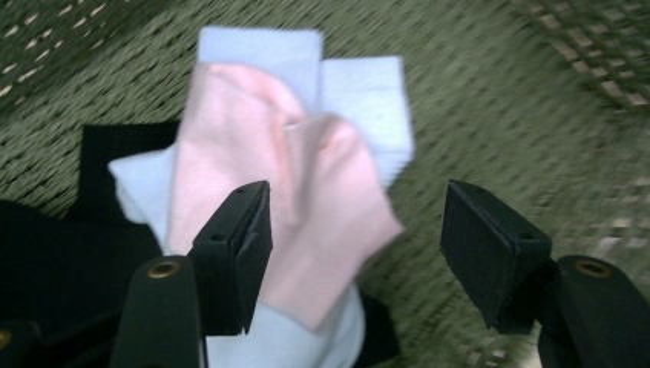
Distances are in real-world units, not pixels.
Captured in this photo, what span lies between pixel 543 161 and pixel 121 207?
9.55 inches

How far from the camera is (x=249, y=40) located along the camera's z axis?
0.186 m

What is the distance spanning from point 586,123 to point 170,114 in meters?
0.258

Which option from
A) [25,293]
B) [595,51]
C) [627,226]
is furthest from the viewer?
[595,51]

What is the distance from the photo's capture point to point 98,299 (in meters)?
0.154

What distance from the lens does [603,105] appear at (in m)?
0.217

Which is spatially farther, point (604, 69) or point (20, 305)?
point (604, 69)

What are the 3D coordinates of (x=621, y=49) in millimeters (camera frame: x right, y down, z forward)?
(171, -78, 191)

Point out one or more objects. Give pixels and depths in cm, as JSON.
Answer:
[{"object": "pink sock", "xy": [307, 200], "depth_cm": 15.1}]

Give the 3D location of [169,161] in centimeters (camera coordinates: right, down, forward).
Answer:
(-7.3, -1.1, 15.5)

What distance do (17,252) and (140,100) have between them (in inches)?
3.68

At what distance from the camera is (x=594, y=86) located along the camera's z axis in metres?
0.216

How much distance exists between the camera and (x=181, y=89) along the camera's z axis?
0.621 ft

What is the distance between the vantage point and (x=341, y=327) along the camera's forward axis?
158mm

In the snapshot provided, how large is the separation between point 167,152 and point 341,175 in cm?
8.3

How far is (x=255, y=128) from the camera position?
14.2 centimetres

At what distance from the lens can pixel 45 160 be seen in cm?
17.6

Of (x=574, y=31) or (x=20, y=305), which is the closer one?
(x=20, y=305)
